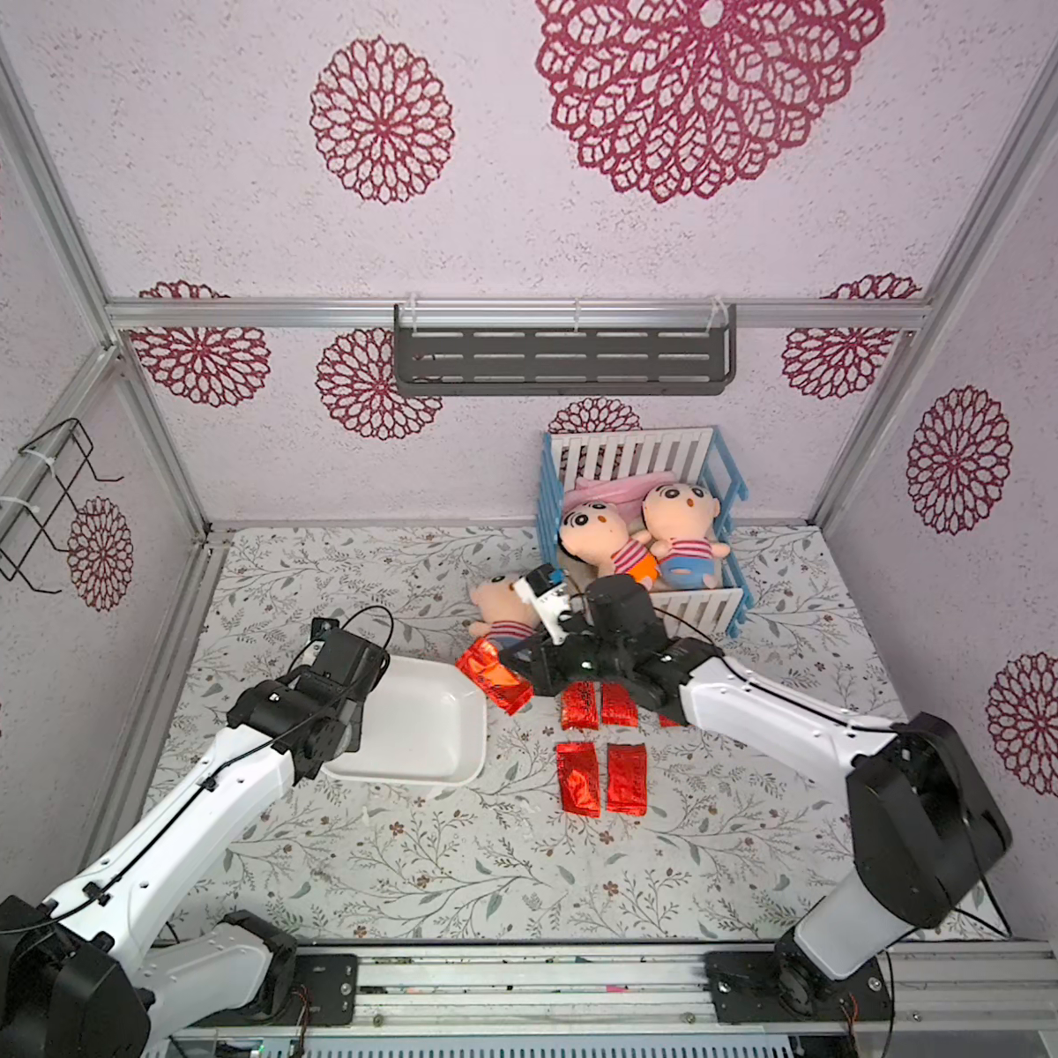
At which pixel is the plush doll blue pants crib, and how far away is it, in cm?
(683, 515), 102.7 cm
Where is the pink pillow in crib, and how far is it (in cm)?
(625, 493), 113.6 cm
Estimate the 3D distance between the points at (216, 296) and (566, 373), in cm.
51.8
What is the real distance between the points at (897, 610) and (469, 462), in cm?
76.6
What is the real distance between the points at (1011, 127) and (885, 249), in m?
0.167
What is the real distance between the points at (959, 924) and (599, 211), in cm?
100.6
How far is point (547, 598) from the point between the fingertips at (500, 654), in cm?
12.0
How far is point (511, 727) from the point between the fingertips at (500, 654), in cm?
17.5
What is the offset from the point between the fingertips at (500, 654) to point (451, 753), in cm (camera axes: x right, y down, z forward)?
-6.7, 15.1, 9.1
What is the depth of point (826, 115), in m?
0.786
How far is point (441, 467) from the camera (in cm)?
119.1
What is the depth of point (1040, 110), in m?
0.758
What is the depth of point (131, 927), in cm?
41.7
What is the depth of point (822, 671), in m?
1.040
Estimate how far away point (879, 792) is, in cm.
44.9
